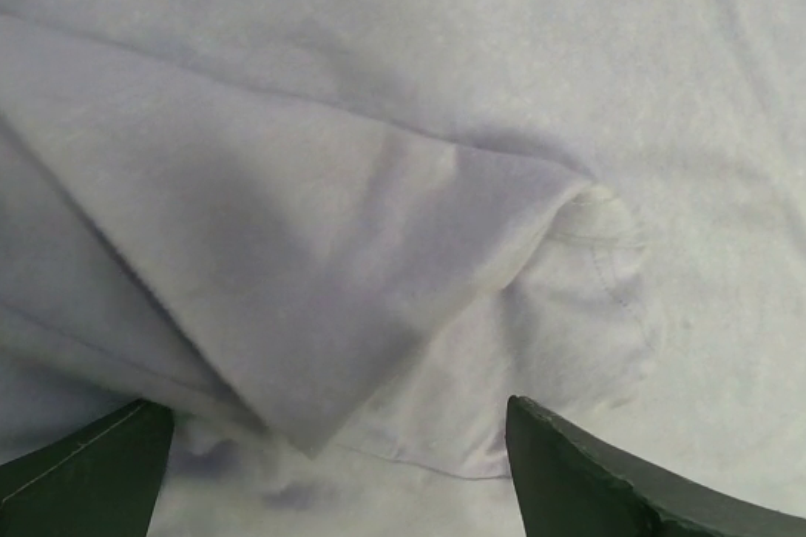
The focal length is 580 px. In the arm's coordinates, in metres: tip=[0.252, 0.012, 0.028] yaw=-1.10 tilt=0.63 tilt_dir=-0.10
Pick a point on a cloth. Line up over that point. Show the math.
Cloth: at (314, 203)
Spot straight below the gripper: (320, 387)
Error right in the picture ~ 0.001 m
Error up in the picture ~ 0.050 m
Picture right, in the arm's axes = (cos(yaw), sin(yaw)) = (cos(-1.10), sin(-1.10)) = (0.454, -0.891)
Picture up, in the arm's axes = (-sin(yaw), cos(yaw)) = (0.891, 0.454)
Move = error right * picture right + error up * picture up = 0.001 * (0.454, -0.891) + 0.050 * (0.891, 0.454) = (0.045, 0.022) m
Target = tip + move = (0.252, 0.012) + (0.045, 0.022) = (0.297, 0.034) m
Length of the move = sqrt(0.045**2 + 0.022**2) = 0.050 m
Lined up already (within 0.02 m)? 0.050 >= 0.02, so no
